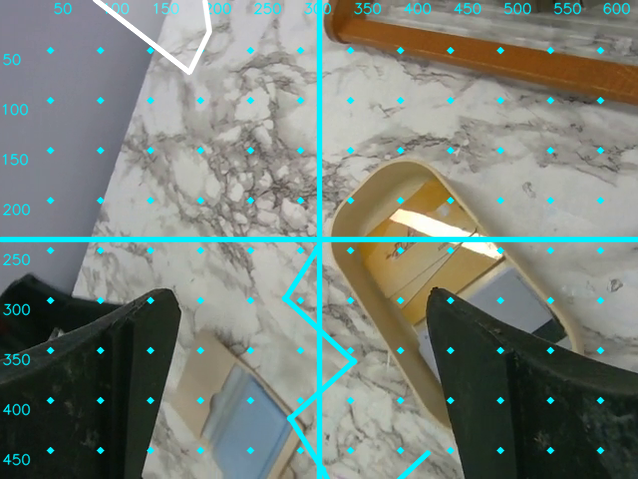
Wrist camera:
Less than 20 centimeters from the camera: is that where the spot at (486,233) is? no
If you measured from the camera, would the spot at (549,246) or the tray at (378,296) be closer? the spot at (549,246)
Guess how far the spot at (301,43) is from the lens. 45.1 centimeters
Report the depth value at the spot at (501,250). 27.6 centimeters
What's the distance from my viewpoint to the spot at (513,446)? 8.3 centimeters
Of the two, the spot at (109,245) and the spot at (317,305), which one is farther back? the spot at (109,245)
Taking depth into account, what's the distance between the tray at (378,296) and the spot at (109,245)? 47.0 centimeters
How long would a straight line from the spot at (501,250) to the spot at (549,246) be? 3.5 centimeters
